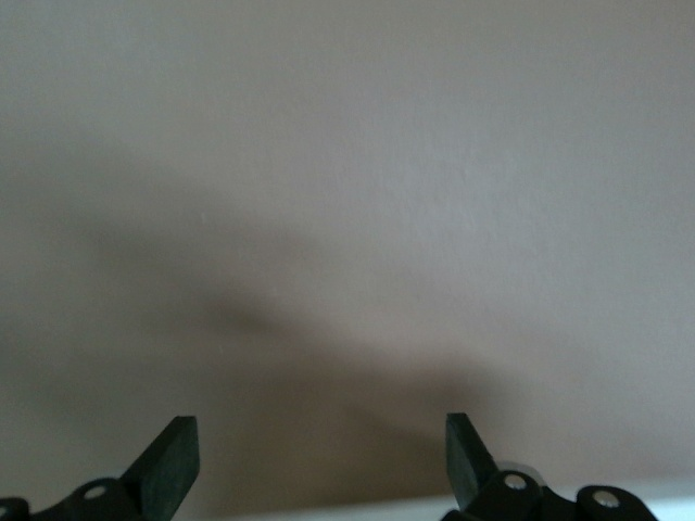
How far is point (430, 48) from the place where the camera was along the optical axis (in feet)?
0.848

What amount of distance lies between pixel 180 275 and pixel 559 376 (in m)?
0.274

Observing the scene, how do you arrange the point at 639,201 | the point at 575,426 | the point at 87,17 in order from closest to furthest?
the point at 87,17 → the point at 639,201 → the point at 575,426

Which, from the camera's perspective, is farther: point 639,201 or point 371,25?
point 639,201

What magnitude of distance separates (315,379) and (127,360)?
0.124 m

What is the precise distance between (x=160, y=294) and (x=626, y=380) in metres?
0.337

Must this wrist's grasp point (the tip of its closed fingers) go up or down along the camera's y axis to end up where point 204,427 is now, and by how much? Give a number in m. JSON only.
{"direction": "down", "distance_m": 0.049}

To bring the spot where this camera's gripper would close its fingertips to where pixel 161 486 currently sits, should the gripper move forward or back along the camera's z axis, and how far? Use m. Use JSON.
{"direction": "back", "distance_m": 0.043}

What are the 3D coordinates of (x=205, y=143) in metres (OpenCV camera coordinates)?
(-0.088, -0.074, 0.256)

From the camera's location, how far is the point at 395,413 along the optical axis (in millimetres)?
298

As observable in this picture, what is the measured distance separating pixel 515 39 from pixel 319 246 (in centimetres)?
18.0

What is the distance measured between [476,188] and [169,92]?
0.653 ft

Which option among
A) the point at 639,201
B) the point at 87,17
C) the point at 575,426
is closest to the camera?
the point at 87,17

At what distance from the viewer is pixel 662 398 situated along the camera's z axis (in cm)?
31.6

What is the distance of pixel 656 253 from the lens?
29.6cm

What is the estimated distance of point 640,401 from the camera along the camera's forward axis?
1.032 feet

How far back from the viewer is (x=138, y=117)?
250 millimetres

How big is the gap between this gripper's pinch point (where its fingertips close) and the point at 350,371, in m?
0.126

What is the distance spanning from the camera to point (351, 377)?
29.0cm

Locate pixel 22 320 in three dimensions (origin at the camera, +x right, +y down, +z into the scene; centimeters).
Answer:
(-20.8, 3.5, 26.3)

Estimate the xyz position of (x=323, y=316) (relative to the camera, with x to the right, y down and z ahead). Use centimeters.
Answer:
(-1.9, 3.4, 28.1)

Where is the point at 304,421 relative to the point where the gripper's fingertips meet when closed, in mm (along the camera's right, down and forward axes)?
(-22, 47, 129)

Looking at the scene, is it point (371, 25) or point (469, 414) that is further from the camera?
point (469, 414)

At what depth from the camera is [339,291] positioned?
0.279 m

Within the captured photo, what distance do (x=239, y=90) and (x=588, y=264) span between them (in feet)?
0.848

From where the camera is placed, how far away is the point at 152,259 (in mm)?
264
